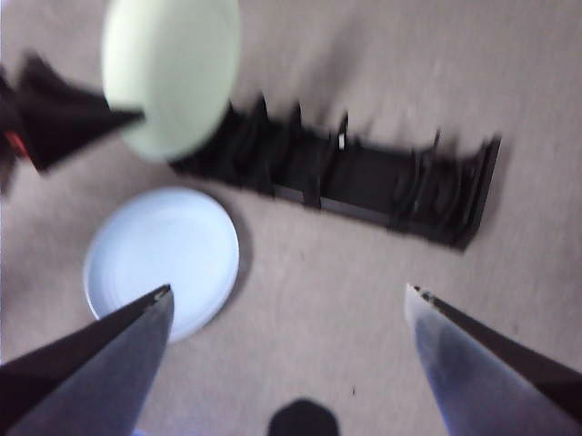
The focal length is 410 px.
Prompt: How much farther into the scene does point (253, 191) lie than the green plate @ (174, 74)?
Response: 0.15 m.

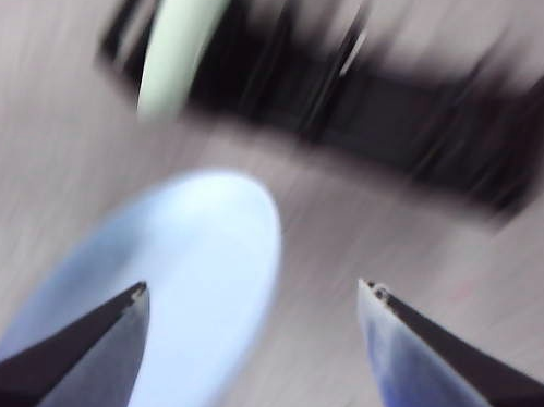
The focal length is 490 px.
Prompt: How much farther into the scene does point (37, 224) lie than point (428, 221)?
Response: 0.07 m.

